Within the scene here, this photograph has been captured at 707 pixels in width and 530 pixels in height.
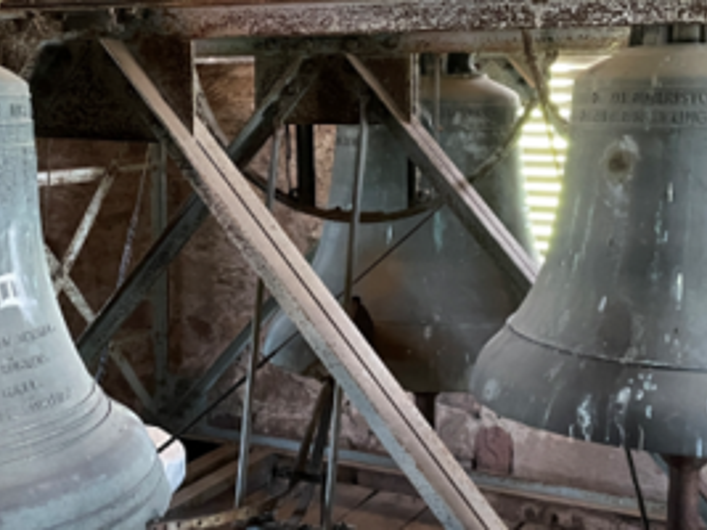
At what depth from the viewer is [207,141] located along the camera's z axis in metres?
1.82

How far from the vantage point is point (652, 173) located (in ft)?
5.80

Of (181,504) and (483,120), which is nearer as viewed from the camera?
(483,120)

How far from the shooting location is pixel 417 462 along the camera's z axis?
171 centimetres

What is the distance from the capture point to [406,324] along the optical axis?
2937 mm

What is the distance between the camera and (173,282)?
5328mm

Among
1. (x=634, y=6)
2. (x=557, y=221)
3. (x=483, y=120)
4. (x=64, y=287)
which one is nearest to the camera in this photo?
(x=634, y=6)

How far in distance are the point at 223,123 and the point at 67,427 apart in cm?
371

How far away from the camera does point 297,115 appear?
8.67 ft

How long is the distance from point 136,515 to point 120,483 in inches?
1.8

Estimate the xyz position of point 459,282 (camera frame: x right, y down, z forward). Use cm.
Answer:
(24, 4, 295)

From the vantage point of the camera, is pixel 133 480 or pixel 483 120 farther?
pixel 483 120

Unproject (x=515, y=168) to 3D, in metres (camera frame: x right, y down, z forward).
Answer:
(0.39, -0.23, 3.14)

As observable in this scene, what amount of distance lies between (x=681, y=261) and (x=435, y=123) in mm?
1335

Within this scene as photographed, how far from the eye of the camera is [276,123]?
8.21 ft

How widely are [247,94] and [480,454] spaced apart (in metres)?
1.64

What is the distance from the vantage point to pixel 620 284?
1.79m

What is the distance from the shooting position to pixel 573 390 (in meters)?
1.73

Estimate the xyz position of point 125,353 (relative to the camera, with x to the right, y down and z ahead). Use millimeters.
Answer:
(-934, 364, 5192)

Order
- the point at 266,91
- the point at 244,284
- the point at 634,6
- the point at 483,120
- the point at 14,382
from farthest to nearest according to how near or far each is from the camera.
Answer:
the point at 244,284 → the point at 483,120 → the point at 266,91 → the point at 634,6 → the point at 14,382

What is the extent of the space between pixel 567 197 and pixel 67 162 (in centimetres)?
339

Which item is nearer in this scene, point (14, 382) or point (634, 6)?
point (14, 382)

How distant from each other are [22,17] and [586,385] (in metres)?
0.93
